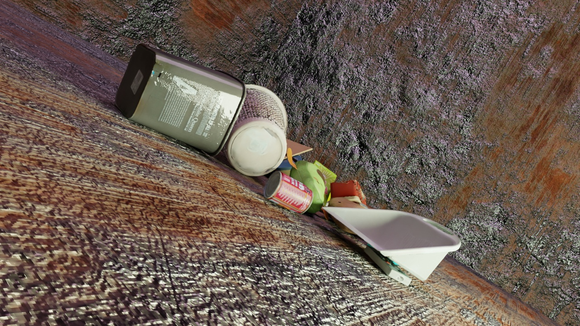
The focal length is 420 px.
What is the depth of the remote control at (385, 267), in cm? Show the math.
Opposite edges: (364, 249), (409, 284)
True size across the line of sight ≈ 12.5 cm
Size in the image = √((409 − 364)² + (284 − 249)²) = 57 px
Distance from the camera = focal length × true size ÷ size in the image = 420 × 12.5 ÷ 57 = 92.1 cm
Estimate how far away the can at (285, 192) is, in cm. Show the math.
Opposite edges: (266, 182), (310, 205)
True size across the line of sight ≈ 10.9 cm
Size in the image = √((310 − 266)² + (205 − 182)²) = 50 px
Distance from the camera = focal length × true size ÷ size in the image = 420 × 10.9 ÷ 50 = 91.6 cm
